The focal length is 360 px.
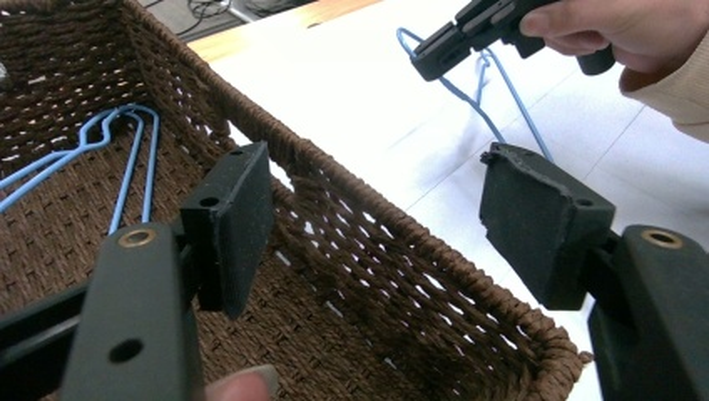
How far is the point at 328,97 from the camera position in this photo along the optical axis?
40.3 cm

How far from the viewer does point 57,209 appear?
10.86 inches

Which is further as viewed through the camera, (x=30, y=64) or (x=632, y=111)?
(x=632, y=111)

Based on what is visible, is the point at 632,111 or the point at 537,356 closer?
the point at 537,356

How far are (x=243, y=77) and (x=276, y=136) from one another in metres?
0.258

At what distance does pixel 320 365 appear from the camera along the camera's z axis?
22.1 centimetres

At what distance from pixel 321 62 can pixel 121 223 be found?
0.290m

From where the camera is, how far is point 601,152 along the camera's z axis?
1.237 ft

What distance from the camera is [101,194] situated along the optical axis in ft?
0.945

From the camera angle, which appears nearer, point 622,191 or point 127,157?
point 127,157

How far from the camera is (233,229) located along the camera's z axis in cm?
8.1

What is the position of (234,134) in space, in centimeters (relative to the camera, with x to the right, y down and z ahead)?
(-11.8, -6.5, 35.7)

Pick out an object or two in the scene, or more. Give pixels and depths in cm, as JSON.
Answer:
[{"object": "basket", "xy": [126, 151], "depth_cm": 32.0}]

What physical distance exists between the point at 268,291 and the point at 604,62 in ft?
0.976

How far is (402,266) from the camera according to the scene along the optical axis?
0.550 ft

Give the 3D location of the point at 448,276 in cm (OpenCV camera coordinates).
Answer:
(3.8, 3.0, 14.5)

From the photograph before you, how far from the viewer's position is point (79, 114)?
0.314 metres

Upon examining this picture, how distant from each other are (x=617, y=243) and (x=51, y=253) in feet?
1.061
